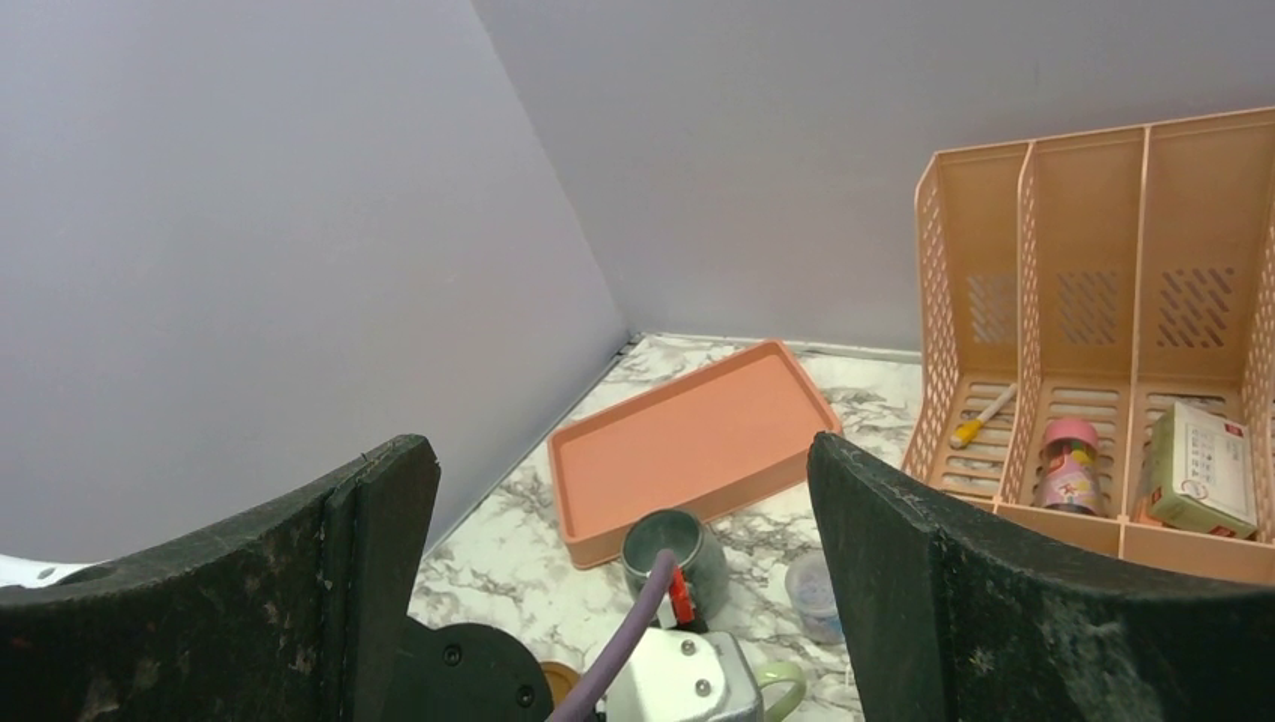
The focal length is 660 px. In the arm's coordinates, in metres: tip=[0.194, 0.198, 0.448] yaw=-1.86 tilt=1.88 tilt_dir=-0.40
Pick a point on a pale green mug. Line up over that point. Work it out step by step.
Pale green mug: at (776, 673)
Spot straight below the gripper: below the picture
Offset right in the picture ≈ -0.019 m
Offset up in the picture ≈ 0.171 m
Picture right, in the arm's axes = (cos(yaw), sin(yaw)) = (cos(-1.86), sin(-1.86)) = (-0.285, -0.958)
Picture up, in the arm's axes = (-sin(yaw), cos(yaw)) = (0.958, -0.285)
Move = offset right × picture right + offset up × picture up = -0.019 × (-0.285, -0.958) + 0.171 × (0.958, -0.285) = (0.169, -0.031) m
Target = tip + move = (0.194, 0.198) + (0.169, -0.031) = (0.363, 0.167) m
Distance to move = √(0.169² + (-0.031)²) = 0.172 m
Lined up before the move (within 0.02 m)? 0.172 ≥ 0.02, so no
